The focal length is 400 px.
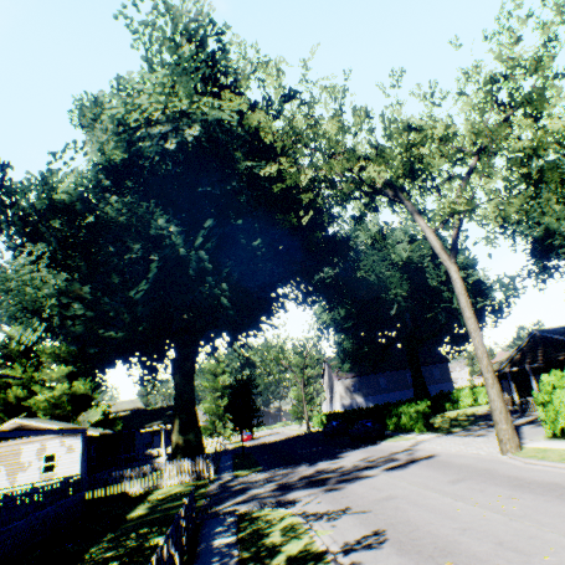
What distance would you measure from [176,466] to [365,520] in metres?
21.9

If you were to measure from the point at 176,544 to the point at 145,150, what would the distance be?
20.1 meters

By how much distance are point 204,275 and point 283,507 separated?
1229cm

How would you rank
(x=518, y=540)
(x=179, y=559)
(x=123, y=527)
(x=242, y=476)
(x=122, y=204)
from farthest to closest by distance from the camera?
(x=242, y=476) → (x=122, y=204) → (x=123, y=527) → (x=179, y=559) → (x=518, y=540)

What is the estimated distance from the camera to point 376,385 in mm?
65239

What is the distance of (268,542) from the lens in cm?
1146

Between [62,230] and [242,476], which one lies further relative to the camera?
[242,476]

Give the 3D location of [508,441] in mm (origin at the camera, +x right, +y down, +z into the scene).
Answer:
(9810, 6829, 16654)

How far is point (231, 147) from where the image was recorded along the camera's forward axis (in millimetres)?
23766

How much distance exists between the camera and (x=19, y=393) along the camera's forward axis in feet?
169

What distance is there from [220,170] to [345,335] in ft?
132

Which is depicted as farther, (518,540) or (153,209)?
(153,209)

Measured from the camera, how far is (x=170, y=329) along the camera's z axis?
26180 millimetres

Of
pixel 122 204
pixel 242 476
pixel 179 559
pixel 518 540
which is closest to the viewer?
pixel 518 540

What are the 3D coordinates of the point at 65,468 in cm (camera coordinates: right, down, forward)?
(-1797, 1546, 3630)

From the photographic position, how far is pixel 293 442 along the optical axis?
46905 millimetres

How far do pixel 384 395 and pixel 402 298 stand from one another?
2305 cm

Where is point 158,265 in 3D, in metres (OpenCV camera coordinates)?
(-6.25, -0.98, 21.12)

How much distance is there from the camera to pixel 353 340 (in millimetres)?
60566

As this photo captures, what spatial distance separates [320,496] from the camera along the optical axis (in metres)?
16.2

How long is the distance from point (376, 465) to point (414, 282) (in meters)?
32.5

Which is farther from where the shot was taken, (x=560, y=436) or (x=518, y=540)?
(x=560, y=436)

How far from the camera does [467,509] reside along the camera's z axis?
10.9 metres
